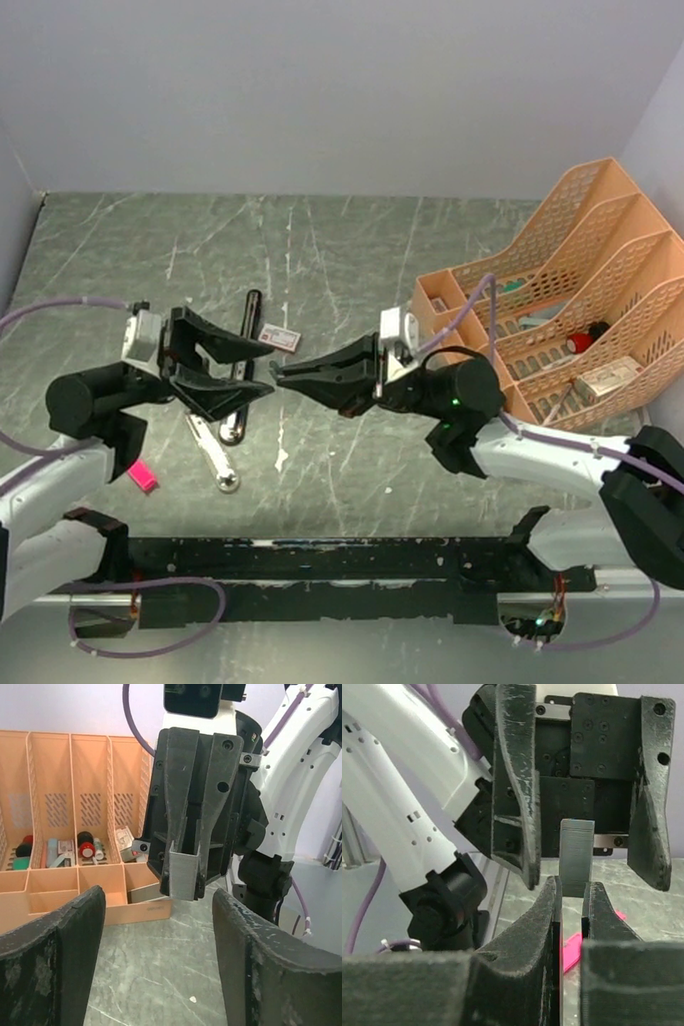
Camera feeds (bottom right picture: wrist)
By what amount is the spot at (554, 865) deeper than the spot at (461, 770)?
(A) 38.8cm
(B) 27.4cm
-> (A)
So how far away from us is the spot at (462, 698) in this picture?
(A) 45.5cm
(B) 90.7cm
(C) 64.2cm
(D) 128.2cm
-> (C)
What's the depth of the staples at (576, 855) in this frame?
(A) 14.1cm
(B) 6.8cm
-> (A)
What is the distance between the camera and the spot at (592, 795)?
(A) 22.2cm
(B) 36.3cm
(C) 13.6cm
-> (A)
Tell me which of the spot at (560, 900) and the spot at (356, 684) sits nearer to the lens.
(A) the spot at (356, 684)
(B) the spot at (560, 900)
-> (B)
